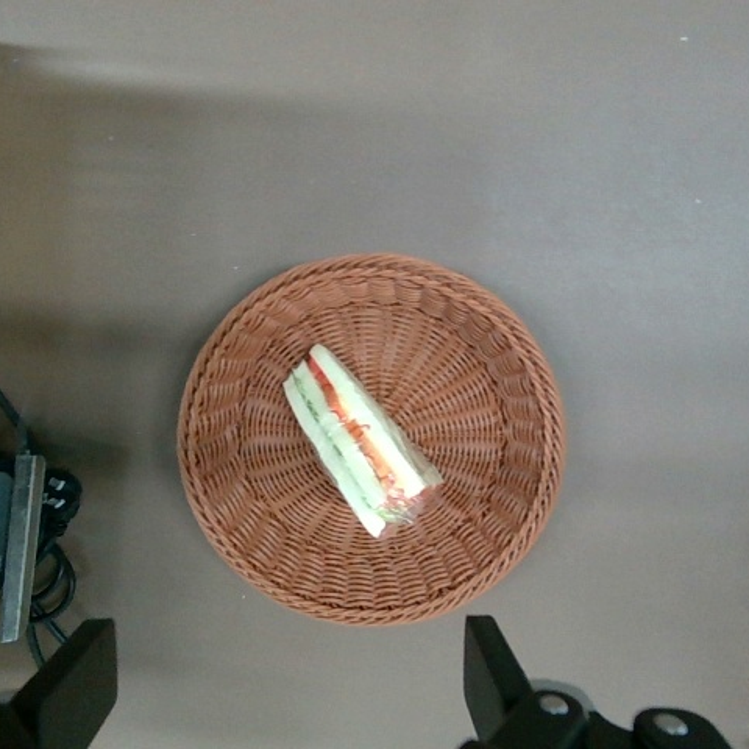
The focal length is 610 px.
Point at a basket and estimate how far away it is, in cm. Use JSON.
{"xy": [233, 468], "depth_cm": 49.9}
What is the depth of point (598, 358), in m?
0.503
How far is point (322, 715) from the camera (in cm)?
56.3
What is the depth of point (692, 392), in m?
0.509
